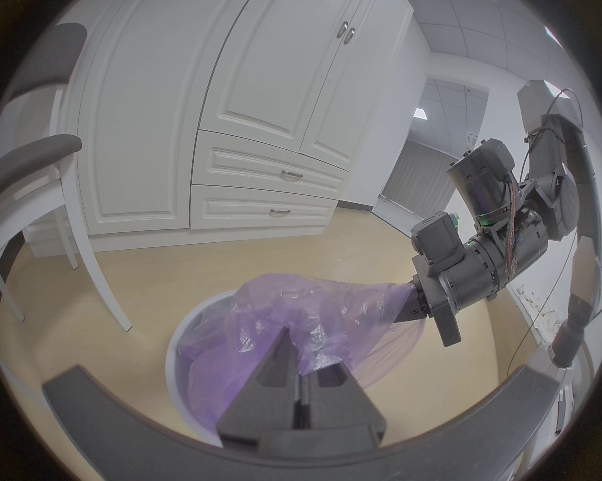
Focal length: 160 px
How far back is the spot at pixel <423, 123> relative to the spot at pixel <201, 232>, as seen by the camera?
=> 94.9 inches.
